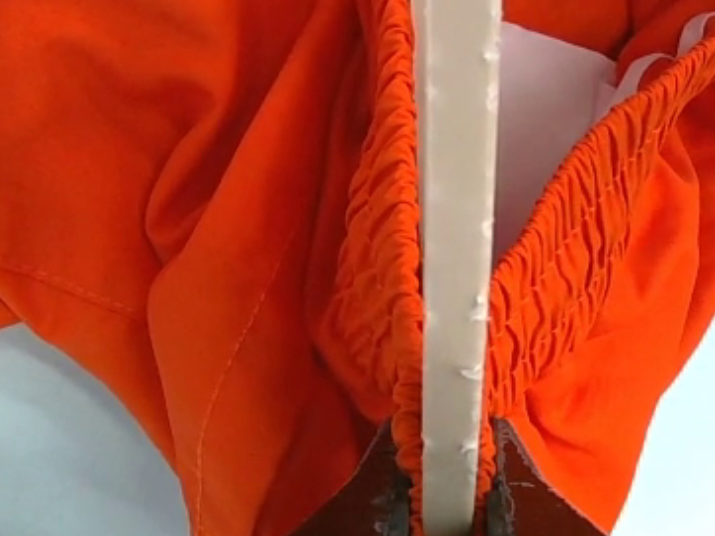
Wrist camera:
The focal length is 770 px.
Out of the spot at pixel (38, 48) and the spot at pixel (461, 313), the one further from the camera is the spot at pixel (38, 48).
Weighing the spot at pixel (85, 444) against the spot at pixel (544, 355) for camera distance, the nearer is the spot at pixel (544, 355).
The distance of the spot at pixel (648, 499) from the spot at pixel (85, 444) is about 0.17m.
